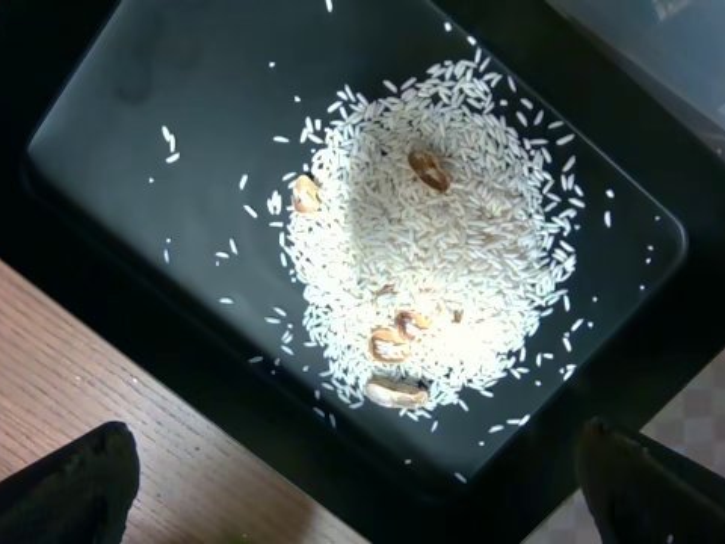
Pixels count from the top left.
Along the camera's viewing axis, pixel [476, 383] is 8.7 in out.
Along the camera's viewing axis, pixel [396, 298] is 8.3 in out.
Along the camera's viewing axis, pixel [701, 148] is 6.6 in out.
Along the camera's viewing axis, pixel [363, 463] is 8.9 in out.
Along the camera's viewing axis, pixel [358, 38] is 7.8 in out.
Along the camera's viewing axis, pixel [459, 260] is 8.2 in out.
